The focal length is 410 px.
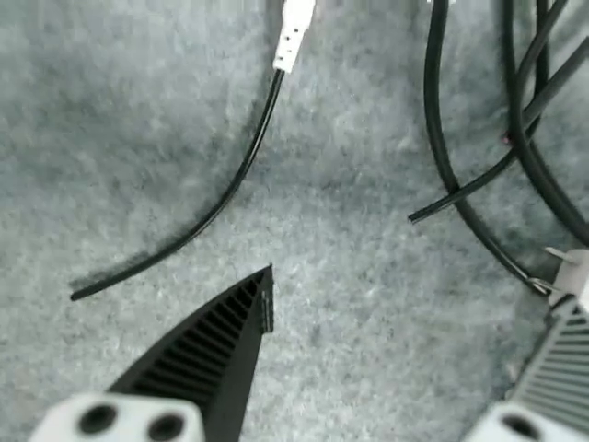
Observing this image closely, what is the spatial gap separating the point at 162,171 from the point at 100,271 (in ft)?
0.158

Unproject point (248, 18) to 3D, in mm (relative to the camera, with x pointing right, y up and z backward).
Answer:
(-17, 76, -158)

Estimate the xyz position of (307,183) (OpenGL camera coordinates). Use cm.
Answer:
(0.5, 1.5, -16.2)

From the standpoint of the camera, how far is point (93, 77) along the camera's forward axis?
162 mm

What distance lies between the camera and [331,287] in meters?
0.165

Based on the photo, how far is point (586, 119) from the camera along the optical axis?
15.7 cm

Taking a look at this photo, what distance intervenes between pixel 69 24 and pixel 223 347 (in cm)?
14.1

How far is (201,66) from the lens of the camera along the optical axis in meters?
0.160

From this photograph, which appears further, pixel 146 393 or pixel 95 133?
pixel 95 133

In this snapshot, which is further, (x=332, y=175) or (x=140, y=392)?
(x=332, y=175)

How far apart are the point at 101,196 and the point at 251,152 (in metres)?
0.063

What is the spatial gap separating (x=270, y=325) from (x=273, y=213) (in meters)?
0.053

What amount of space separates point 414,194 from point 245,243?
0.069m

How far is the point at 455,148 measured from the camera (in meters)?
0.160

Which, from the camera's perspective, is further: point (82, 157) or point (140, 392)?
point (82, 157)

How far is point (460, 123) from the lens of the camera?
0.159 meters

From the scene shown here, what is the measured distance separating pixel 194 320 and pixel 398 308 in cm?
9.2

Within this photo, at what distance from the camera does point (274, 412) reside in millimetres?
173

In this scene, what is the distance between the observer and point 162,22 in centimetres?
15.9

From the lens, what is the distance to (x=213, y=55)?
0.159 m

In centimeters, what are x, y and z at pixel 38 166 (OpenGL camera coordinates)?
(-10.2, 2.2, -16.6)
